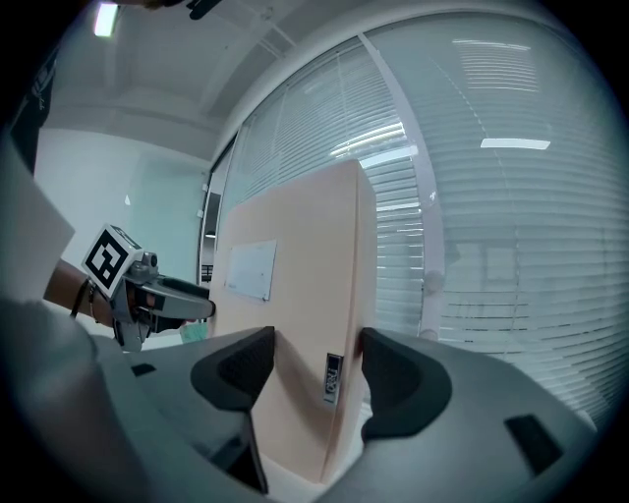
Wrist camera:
From the viewpoint of this photo, the point at (312, 306) is 9.1 centimeters away.
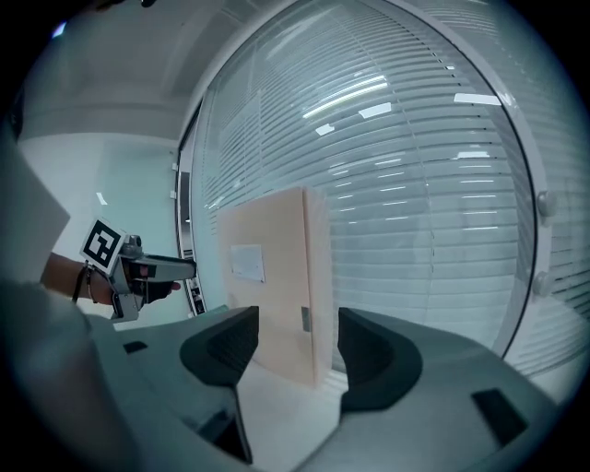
From the viewpoint of this photo, the point at (404, 210) is 15.5 centimeters away.
